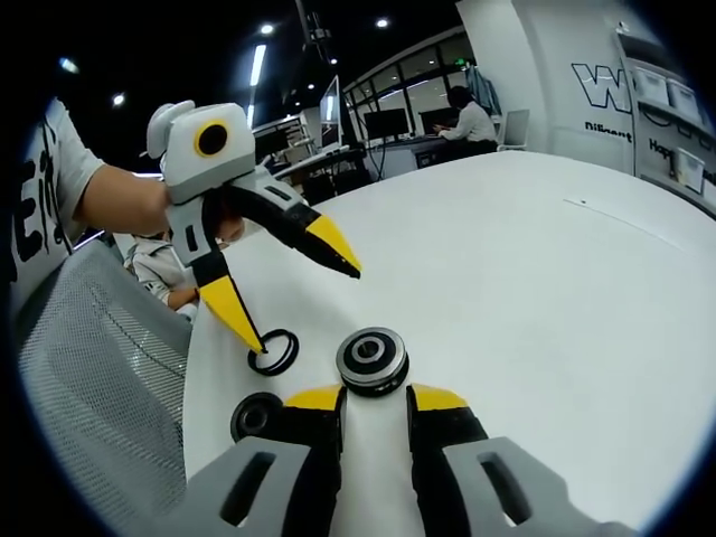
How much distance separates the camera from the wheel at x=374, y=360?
Roughly 126mm.

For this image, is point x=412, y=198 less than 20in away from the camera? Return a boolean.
True

